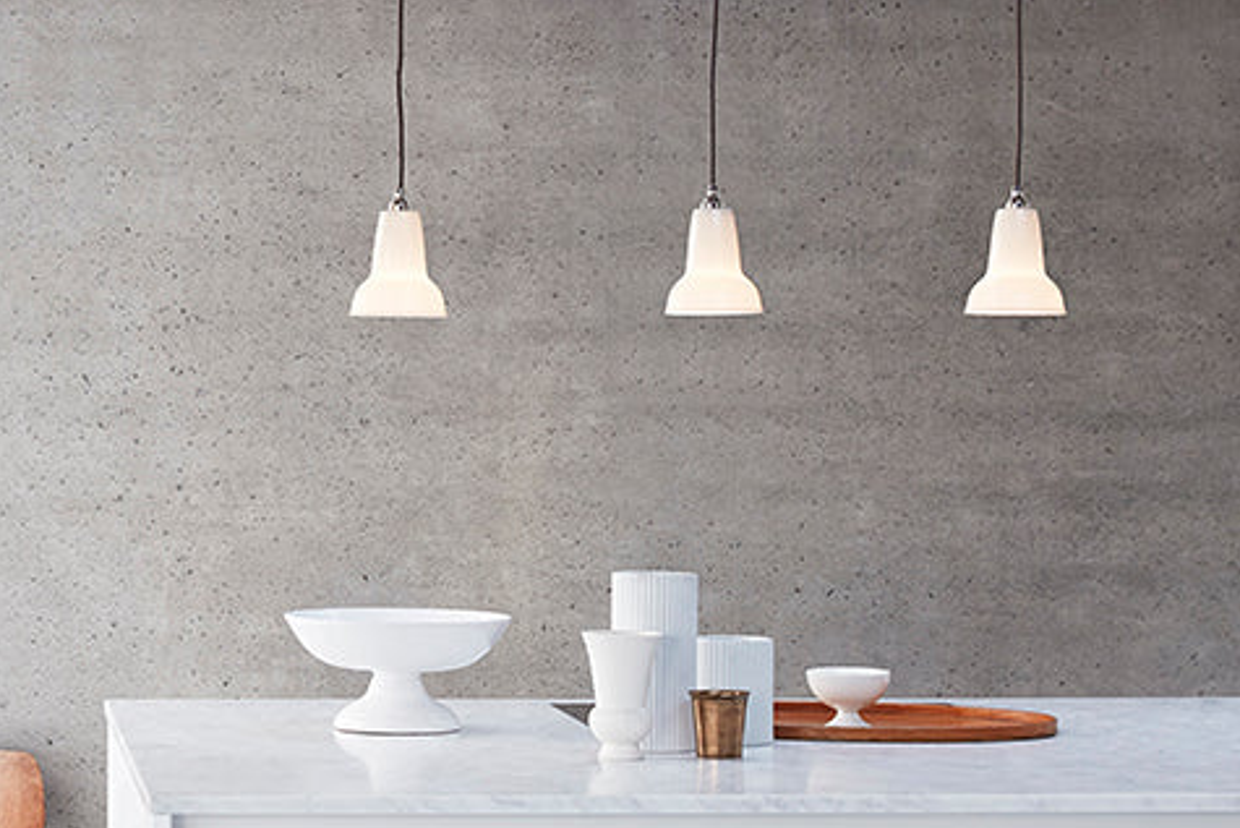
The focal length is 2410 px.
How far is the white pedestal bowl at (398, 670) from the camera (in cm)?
338.1
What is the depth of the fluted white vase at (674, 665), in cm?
332.4
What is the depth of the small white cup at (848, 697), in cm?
366.8
